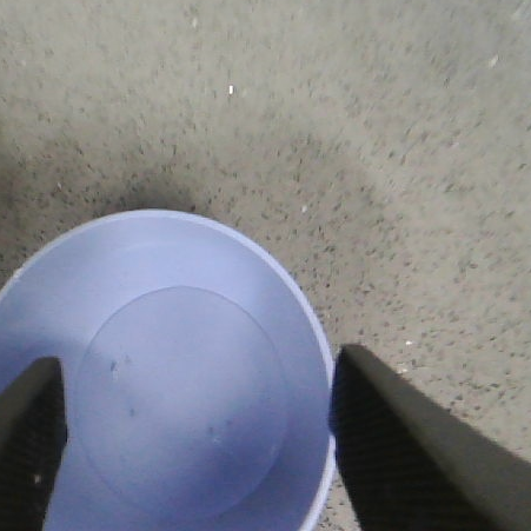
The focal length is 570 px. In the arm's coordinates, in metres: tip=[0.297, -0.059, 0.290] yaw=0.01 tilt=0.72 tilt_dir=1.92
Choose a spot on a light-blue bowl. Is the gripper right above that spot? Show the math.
Light-blue bowl: at (188, 342)
Where the gripper would land: (292, 404)
Gap right in the image ≈ -0.052 m
Gap up in the image ≈ 0.032 m
Image right, in the arm's axes = (cos(yaw), sin(yaw)) = (cos(0.01), sin(0.01)) = (1.000, 0.010)
Image up, in the arm's axes = (-sin(yaw), cos(yaw)) = (-0.010, 1.000)
Move = gap right * image right + gap up * image up = -0.052 * (1.000, 0.010) + 0.032 * (-0.010, 1.000) = (-0.052, 0.031) m
New position = tip + move = (0.297, -0.059) + (-0.052, 0.031) = (0.245, -0.028) m
Length of the move = sqrt((-0.052)^2 + 0.031^2) = 0.061 m
Lined up (within 0.02 m)? 0.061 >= 0.02, so no
